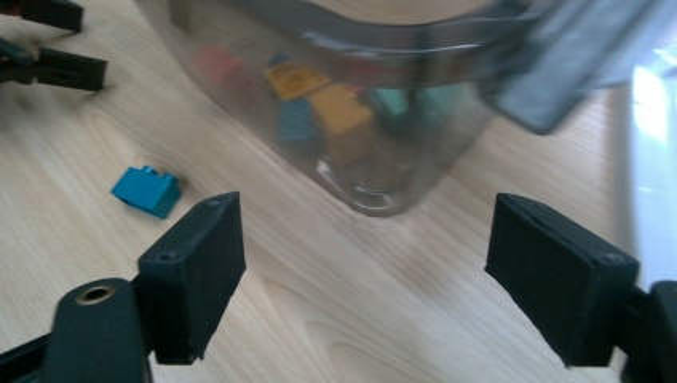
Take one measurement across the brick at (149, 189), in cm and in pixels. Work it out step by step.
True size ~ 3.4 cm
Opposite edges: (122, 177), (176, 201)
Size in pixels = sqrt((176 - 122)**2 + (201 - 177)**2) = 59 px
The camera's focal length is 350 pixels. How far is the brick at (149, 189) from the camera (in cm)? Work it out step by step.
Depth = focal length * true size / size in pixels = 350 * 3.4 / 59 = 20.2 cm
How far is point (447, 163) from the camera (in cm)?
20.3
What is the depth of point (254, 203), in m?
0.20
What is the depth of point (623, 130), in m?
0.20
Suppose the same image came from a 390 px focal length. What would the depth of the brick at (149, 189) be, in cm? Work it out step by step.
Depth = focal length * true size / size in pixels = 390 * 3.4 / 59 = 22.5 cm
